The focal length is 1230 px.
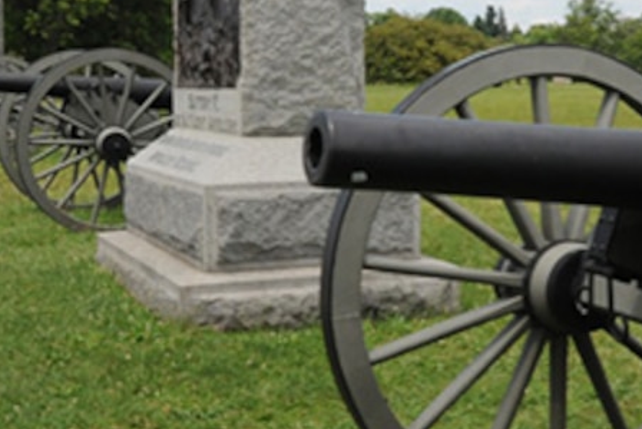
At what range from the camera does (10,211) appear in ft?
39.3

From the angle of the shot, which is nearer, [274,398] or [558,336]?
[558,336]

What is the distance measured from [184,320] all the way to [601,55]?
3.41 m

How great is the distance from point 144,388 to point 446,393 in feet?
7.04

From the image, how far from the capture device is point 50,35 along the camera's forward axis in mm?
31829

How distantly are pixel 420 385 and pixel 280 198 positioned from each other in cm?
178

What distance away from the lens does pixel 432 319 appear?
6876 mm

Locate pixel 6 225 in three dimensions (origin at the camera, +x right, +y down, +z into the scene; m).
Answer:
(-2.71, 0.10, 11.14)

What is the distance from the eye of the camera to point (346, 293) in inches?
148

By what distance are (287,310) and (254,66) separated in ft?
4.97

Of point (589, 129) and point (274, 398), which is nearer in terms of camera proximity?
point (589, 129)

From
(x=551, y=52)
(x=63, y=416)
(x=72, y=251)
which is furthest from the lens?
(x=72, y=251)

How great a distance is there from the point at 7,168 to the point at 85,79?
1512 mm

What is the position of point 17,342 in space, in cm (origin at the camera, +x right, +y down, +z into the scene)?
(-154, 66, 658)

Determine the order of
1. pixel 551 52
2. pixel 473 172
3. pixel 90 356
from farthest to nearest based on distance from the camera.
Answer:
pixel 90 356 > pixel 551 52 > pixel 473 172

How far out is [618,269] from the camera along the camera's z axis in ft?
10.8

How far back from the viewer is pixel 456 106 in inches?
149

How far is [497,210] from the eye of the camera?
12550 mm

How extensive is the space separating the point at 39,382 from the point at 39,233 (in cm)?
496

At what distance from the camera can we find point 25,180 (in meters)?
10.8

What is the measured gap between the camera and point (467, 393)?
5.33 meters

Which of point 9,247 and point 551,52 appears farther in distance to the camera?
point 9,247

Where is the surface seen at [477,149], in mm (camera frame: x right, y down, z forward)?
(345, -142, 2677)
